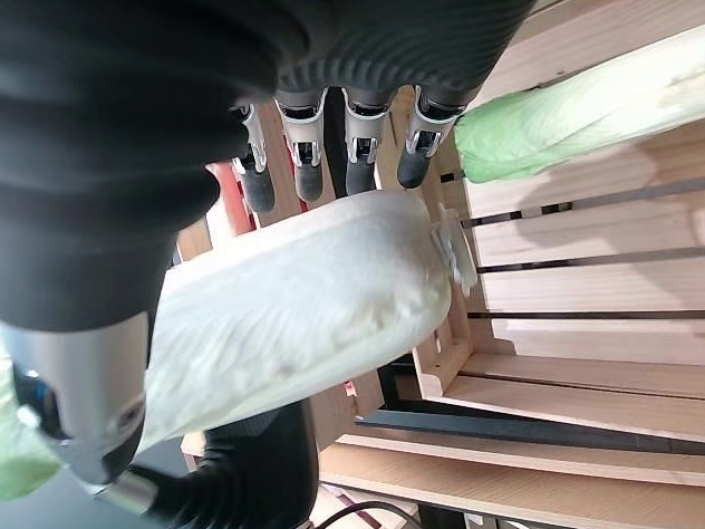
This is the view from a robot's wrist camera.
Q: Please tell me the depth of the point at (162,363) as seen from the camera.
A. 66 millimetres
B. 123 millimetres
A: B
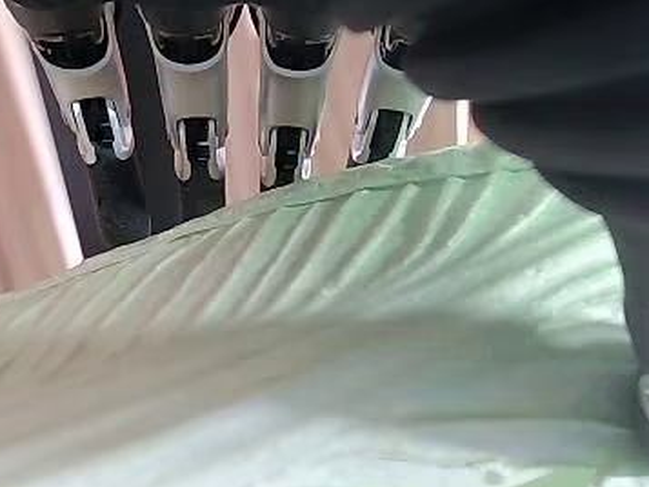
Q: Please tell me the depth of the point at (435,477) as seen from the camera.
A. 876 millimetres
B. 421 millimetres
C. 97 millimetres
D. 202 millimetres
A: C
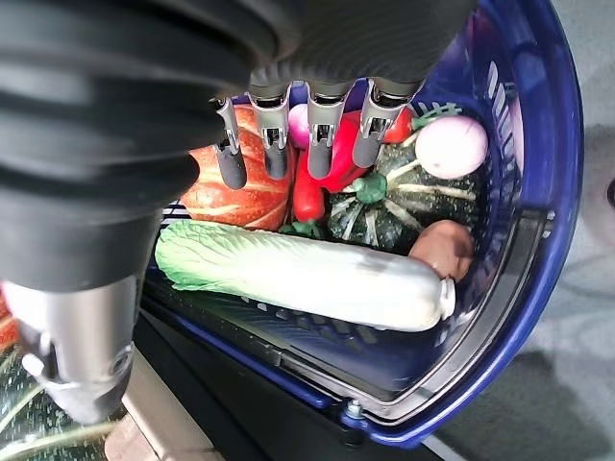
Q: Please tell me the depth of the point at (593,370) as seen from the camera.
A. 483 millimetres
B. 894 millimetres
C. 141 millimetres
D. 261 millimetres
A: A
